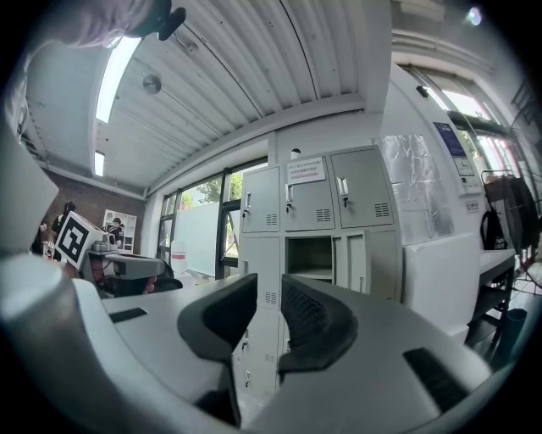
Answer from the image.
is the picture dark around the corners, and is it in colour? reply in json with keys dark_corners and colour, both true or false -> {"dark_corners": true, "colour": true}
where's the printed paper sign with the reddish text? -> it's stuck on the upper part of the grey lockers.
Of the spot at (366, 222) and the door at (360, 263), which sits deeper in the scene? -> the spot at (366, 222)
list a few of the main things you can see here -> grey lockers, black gripper fingers, windows, ceiling lights, a black and white square marker
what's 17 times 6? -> 102
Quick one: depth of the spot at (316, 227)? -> around 62.5cm
